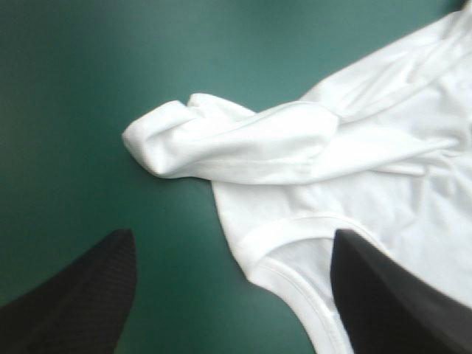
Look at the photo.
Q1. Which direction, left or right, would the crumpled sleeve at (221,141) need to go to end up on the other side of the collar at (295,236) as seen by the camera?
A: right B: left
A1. A

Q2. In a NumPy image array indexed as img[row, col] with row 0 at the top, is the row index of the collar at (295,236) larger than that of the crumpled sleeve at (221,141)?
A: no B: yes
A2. B

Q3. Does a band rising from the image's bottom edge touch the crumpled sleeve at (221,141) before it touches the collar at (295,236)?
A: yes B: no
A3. B

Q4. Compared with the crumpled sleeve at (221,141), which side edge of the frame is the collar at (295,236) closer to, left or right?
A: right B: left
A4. A

